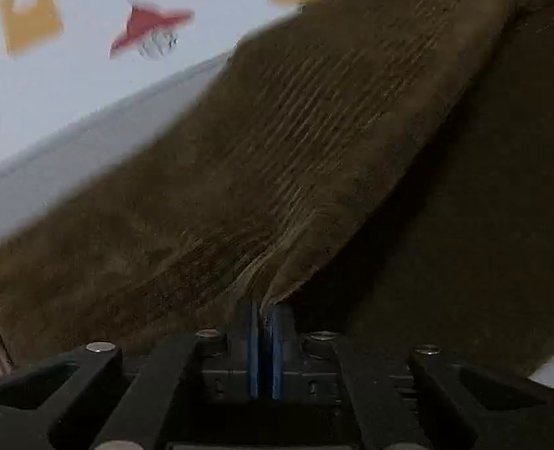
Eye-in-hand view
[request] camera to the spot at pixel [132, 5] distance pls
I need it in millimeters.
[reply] 407 mm
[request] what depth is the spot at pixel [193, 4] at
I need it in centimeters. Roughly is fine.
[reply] 40 cm
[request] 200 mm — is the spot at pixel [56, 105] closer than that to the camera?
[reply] no
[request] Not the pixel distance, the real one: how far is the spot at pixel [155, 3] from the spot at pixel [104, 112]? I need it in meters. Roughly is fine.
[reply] 0.13 m
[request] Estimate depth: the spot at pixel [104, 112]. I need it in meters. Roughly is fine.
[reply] 0.35 m
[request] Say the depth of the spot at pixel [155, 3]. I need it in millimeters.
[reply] 405 mm
